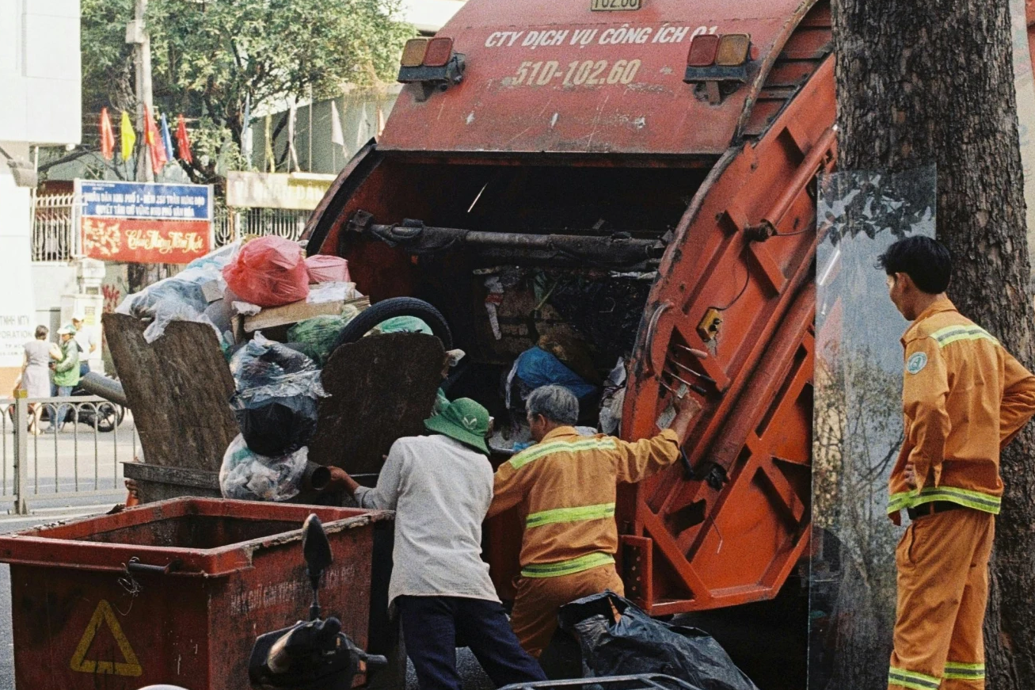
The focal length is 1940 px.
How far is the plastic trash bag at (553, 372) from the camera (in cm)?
713.7
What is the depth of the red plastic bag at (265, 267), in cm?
686.7
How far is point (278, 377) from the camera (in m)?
6.500
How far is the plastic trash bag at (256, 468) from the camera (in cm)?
591.0
